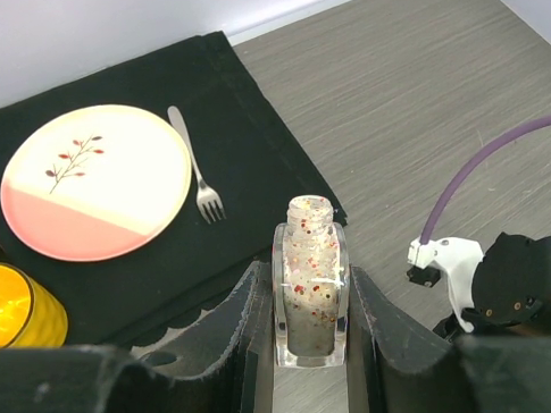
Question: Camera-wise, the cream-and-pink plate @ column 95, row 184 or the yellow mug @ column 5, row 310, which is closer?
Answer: the yellow mug

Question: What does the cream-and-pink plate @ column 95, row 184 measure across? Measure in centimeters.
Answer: 20.6 centimeters

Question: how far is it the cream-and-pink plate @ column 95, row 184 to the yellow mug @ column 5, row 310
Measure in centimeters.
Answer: 16.0 centimeters

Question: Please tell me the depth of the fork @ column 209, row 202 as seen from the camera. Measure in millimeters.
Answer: 516 millimeters

